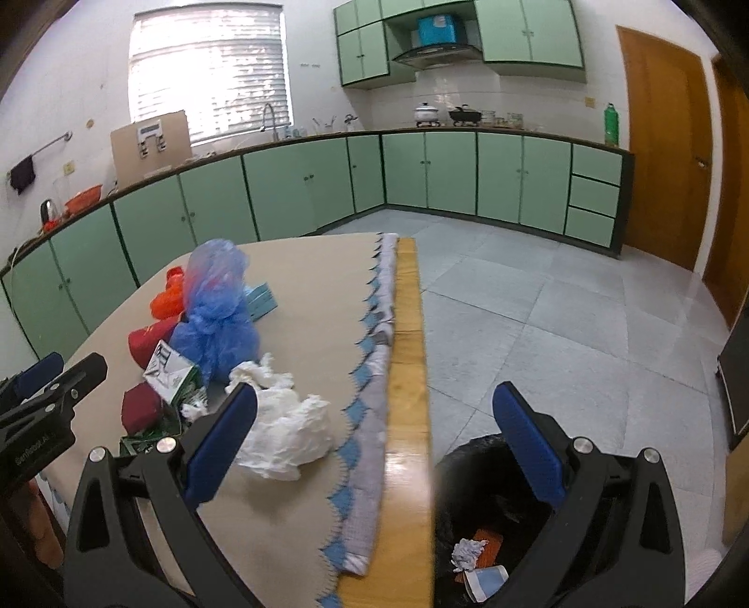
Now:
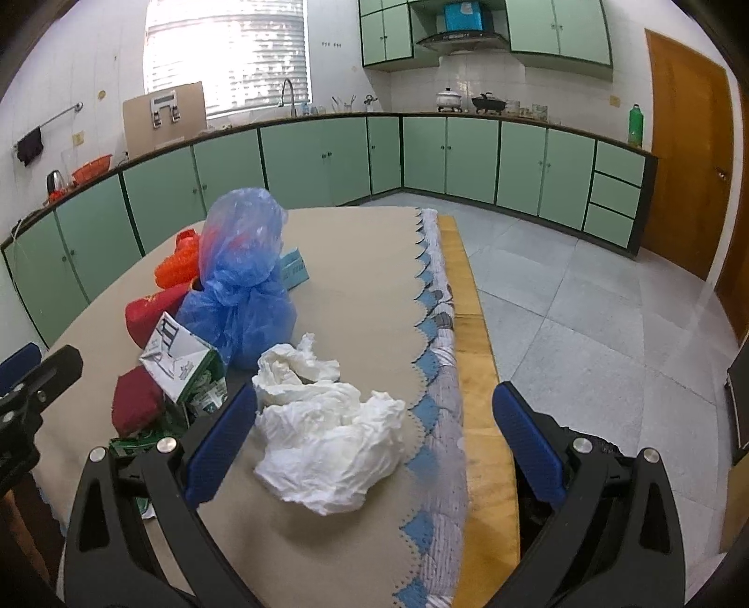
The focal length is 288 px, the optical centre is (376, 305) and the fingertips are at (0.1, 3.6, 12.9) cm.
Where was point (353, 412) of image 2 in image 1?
[289, 408]
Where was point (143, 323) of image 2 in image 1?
[143, 348]
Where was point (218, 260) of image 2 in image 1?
[198, 299]
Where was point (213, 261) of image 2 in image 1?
[194, 299]
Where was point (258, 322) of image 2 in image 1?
[229, 346]
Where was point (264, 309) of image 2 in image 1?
[234, 336]
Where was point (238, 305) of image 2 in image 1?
[214, 333]
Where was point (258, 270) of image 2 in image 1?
[227, 306]
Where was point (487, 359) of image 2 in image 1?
[419, 369]
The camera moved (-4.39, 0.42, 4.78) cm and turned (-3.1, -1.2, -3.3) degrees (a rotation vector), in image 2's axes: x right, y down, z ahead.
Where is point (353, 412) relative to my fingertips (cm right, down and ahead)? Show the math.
In image 1: (289, 408)
Lens distortion: too large to triangulate
Estimated depth ≈ 12.1 cm
Right of the camera ≈ -1.0 cm
Down from the camera ≈ 4.7 cm
From the fingertips = (right, down, depth) - fingertips = (-1.0, 4.7, 12.1) - (0.1, 3.6, 12.9) = (-1.1, 1.1, -0.8) cm
Between the fingers? yes
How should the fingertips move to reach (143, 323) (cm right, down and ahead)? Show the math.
In image 1: (143, 348)
Lens distortion: too large to triangulate
Estimated depth ≈ 17.0 cm
Right of the camera ≈ -18.3 cm
Down from the camera ≈ 1.4 cm
From the fingertips = (right, down, depth) - fingertips = (-18.3, 1.4, 17.0) - (0.1, 3.6, 12.9) = (-18.4, -2.2, 4.1) cm
Between the fingers? no
